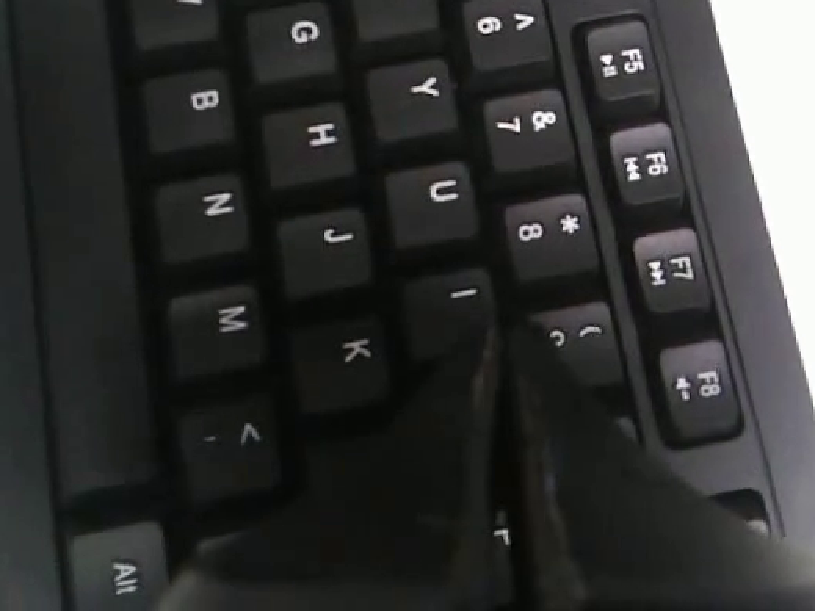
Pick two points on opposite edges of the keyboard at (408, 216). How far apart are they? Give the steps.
Physical size ≈ 12.4 cm
Opposite edges: (36, 241), (754, 193)
Apparent size = √((754 − 36)² + (241 − 193)²) = 720 px
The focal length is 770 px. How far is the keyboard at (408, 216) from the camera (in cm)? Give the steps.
Distance = focal length × physical size ÷ apparent size = 770 × 12.4 ÷ 720 = 13.3 cm
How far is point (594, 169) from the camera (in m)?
0.136
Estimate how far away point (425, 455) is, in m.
0.077
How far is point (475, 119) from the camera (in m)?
0.136
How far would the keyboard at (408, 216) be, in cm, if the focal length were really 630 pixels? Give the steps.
Distance = focal length × physical size ÷ apparent size = 630 × 12.4 ÷ 720 = 10.8 cm
